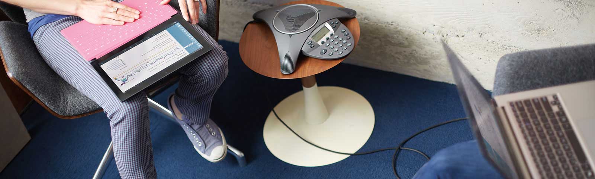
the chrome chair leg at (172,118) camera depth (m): 1.89
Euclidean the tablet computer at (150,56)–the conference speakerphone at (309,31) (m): 0.42
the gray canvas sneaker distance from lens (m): 1.78
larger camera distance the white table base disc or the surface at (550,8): white table base disc
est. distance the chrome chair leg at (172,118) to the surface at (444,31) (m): 0.93
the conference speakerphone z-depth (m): 1.52
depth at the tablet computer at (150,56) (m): 1.43
